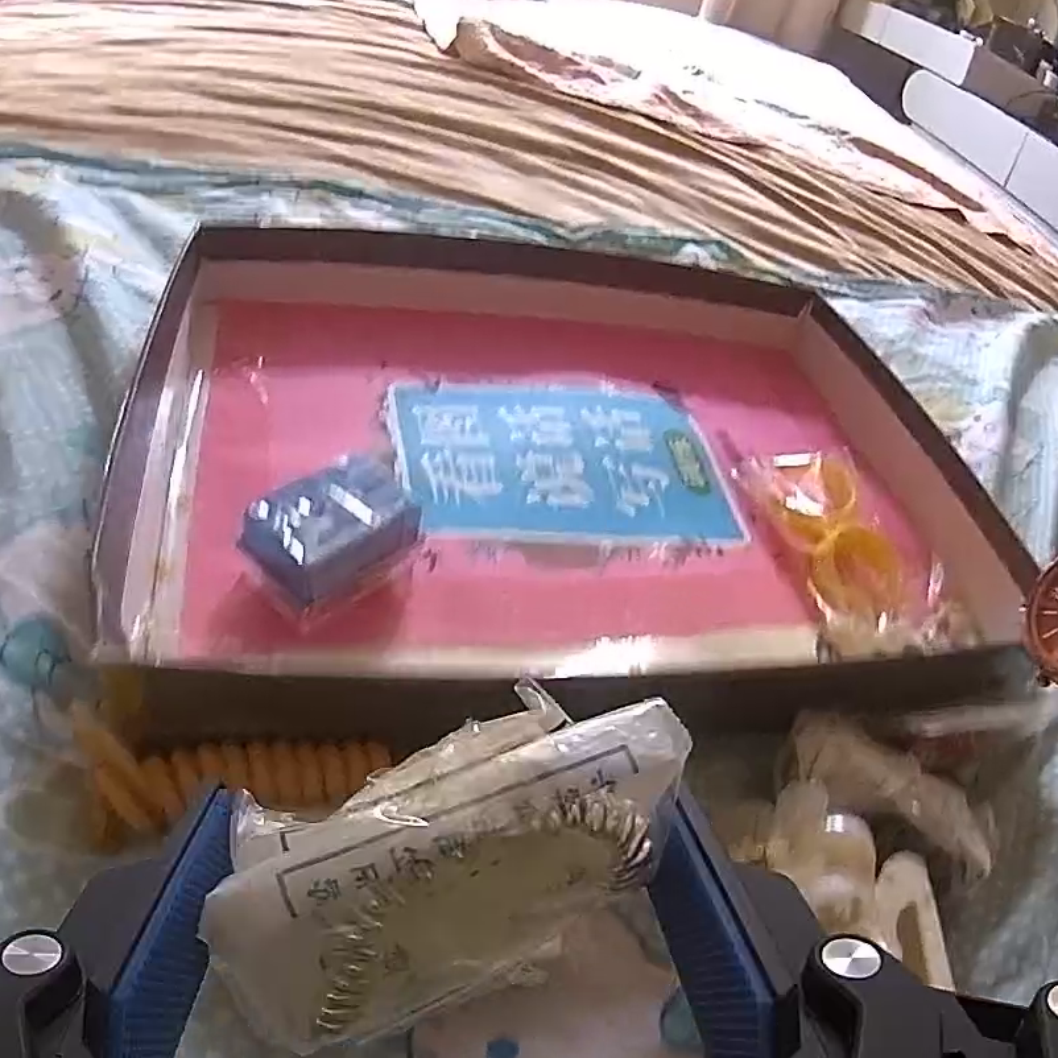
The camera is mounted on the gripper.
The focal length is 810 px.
Prompt: Which way along the image's horizontal axis does the small blue box at (327,540) need to go to meet the blue printed card? Reply with left or right.
Response: Right

Prompt: one word, left or right: which side of the shallow dark-rimmed tray at (162,418) is the blue printed card on in the picture?
Response: Right

Prompt: Would the gripper, opening to 3 cm, be wide enough for the small blue box at (327,540)? Write 1 for yes and 0 for no.
Response: 0

